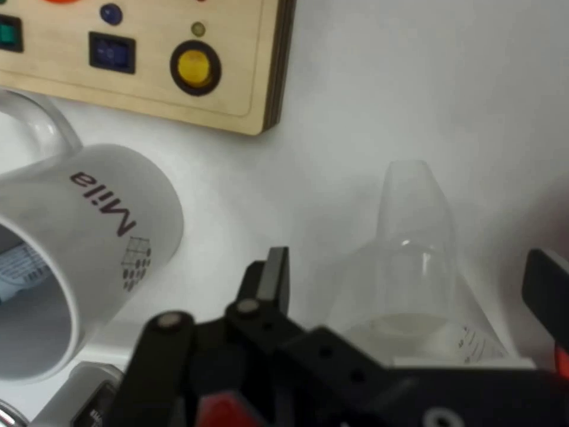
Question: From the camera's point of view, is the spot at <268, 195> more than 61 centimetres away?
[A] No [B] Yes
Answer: A

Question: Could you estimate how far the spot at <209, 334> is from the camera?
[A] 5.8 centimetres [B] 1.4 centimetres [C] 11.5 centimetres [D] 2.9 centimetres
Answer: C

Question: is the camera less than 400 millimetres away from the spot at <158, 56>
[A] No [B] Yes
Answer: B

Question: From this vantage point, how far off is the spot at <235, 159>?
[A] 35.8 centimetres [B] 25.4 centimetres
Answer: B

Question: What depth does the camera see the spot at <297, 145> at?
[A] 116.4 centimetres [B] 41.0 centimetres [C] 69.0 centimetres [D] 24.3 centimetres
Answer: D

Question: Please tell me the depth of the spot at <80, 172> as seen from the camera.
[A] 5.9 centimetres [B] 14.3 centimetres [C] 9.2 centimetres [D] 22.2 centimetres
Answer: D

